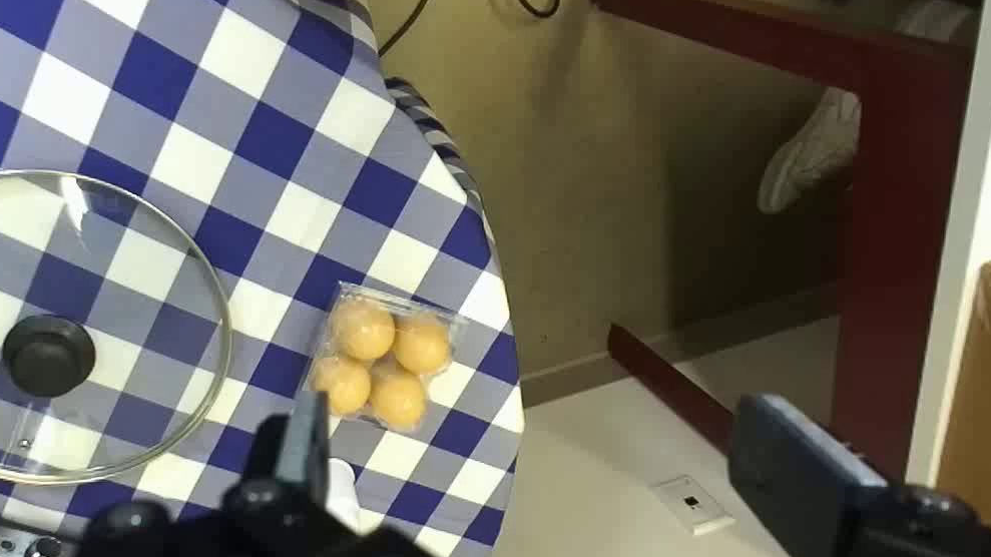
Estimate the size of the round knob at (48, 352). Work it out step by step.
Real size ≈ 5.5 cm
Opposite edges: (48, 316), (48, 396)
Size in pixels = 396 - 316 = 80 px
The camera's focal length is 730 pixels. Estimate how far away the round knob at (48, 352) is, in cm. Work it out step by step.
Depth = focal length * real size / size in pixels = 730 * 5.5 / 80 = 50.2 cm
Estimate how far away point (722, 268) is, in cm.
157.2
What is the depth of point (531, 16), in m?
1.269
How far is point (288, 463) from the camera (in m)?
0.126
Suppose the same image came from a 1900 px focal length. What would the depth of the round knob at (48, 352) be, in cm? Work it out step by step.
Depth = focal length * real size / size in pixels = 1900 * 5.5 / 80 = 130.6 cm
